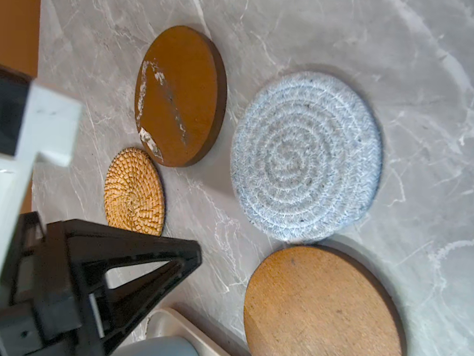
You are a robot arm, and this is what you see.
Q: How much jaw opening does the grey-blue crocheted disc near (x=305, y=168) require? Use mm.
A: 104 mm
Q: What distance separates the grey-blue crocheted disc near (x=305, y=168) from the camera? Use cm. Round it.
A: 20 cm
